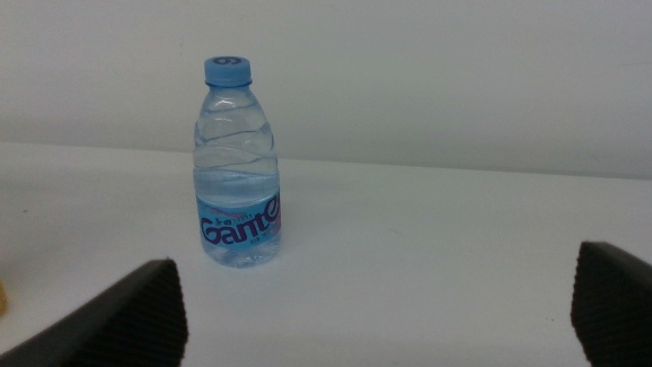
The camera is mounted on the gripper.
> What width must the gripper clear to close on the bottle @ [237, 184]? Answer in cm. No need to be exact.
6 cm
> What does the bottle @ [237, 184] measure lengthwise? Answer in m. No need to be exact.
About 0.17 m, I think.
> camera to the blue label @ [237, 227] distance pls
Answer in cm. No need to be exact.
Depth: 41 cm.
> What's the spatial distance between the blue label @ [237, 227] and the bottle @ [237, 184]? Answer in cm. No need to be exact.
I get 4 cm.
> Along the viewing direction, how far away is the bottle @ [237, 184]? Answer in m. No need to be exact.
The depth is 0.40 m.
